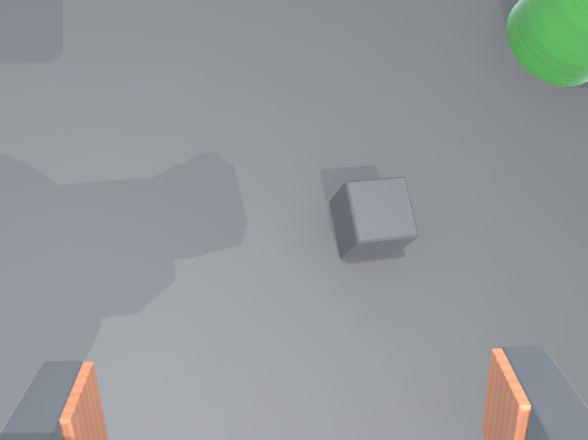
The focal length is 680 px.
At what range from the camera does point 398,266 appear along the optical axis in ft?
1.007

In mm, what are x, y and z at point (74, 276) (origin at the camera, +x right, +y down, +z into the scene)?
(-89, 23, 275)

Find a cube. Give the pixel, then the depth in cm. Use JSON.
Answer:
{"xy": [372, 217], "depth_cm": 28.2}

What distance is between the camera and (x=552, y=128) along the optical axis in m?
0.348

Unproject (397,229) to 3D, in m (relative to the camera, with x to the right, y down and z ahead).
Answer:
(0.042, 0.004, 0.283)

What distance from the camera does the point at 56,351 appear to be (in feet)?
0.868

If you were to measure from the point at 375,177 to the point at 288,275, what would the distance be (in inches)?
2.50

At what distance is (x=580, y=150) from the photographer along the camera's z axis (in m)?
0.348

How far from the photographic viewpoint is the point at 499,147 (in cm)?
33.8

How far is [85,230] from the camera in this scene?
0.282 meters

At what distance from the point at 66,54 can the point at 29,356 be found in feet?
0.439

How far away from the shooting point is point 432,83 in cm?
34.1

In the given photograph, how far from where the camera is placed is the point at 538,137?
13.57 inches
